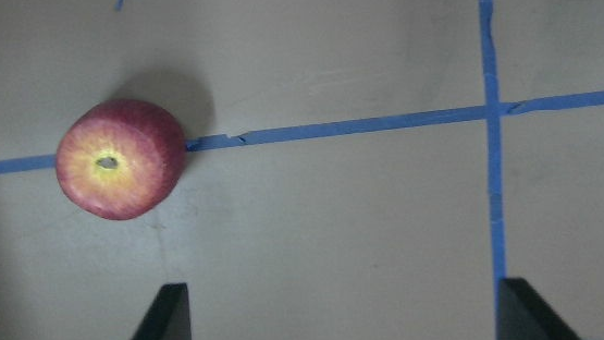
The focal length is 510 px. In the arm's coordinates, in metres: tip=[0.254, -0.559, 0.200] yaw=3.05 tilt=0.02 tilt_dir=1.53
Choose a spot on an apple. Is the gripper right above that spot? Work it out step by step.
Apple: pixel (122, 155)
Going straight down, the gripper lands at: (319, 151)
Error right in the picture ≈ -0.119 m
Error up in the picture ≈ 0.013 m
Picture right, in the arm's axes = (cos(yaw), sin(yaw)) = (cos(3.05), sin(3.05)) = (-0.996, 0.091)
Picture up, in the arm's axes = (-sin(yaw), cos(yaw)) = (-0.091, -0.996)
Move = error right × picture right + error up × picture up = -0.119 × (-0.996, 0.091) + 0.013 × (-0.091, -0.996) = (0.117, -0.024) m
Target = tip + move = (0.254, -0.559) + (0.117, -0.024) = (0.371, -0.583) m
Length of the move = √(0.117² + (-0.024)²) = 0.119 m
Lined up (within 0.02 m)? 0.119 ≥ 0.02, so no
